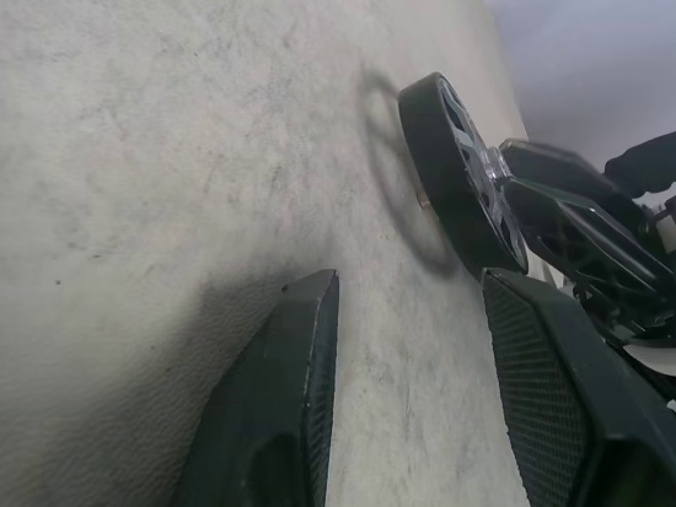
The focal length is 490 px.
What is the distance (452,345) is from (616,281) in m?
0.064

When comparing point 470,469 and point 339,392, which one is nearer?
point 339,392

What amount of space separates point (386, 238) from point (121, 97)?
0.083 meters

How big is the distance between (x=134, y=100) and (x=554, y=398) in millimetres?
79

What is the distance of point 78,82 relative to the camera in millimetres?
72

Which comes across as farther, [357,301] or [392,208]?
[392,208]

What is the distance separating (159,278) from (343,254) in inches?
2.14

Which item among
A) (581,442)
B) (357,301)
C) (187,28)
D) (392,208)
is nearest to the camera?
(581,442)

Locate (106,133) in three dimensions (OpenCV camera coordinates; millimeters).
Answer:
(-35, -18, 74)

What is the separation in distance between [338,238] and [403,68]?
11.6 centimetres

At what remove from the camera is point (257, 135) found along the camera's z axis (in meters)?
0.104

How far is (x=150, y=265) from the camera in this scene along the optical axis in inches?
2.89

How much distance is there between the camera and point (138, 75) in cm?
8.1

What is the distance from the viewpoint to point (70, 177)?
68 millimetres

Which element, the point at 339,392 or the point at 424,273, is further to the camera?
the point at 424,273

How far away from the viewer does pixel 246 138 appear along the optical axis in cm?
10.0

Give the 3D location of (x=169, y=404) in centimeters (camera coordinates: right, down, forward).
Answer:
(-2.4, 2.1, 7.0)

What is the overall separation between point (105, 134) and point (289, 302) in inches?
1.56

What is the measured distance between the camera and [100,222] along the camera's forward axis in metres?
0.070

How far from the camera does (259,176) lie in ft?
0.329

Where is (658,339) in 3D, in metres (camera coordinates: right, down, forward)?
(0.120, 0.032, 0.177)

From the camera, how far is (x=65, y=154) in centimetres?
6.8

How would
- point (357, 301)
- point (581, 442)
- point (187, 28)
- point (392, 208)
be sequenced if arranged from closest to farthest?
point (581, 442) < point (187, 28) < point (357, 301) < point (392, 208)
